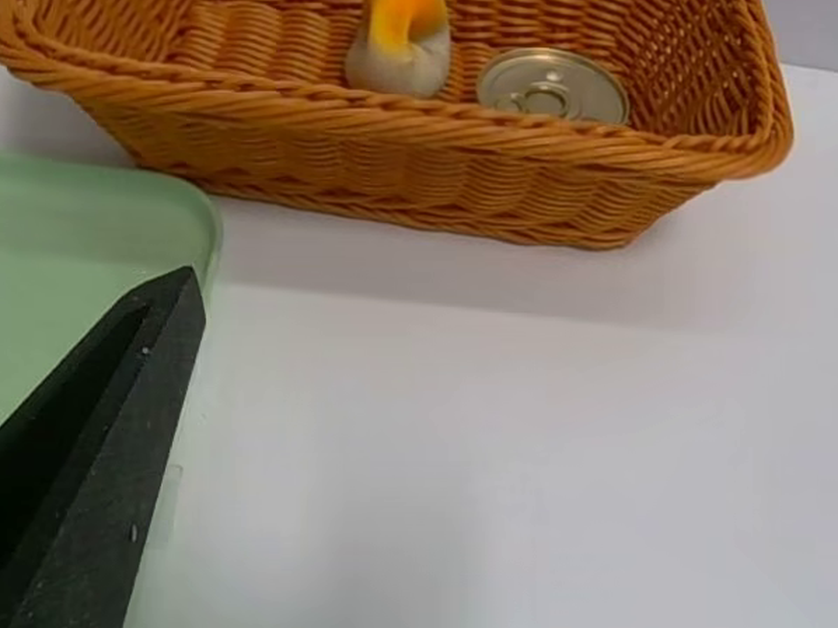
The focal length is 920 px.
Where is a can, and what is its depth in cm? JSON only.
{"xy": [544, 82], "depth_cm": 40.1}
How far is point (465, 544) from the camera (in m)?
0.32
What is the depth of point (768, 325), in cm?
40.4
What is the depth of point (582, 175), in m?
0.34
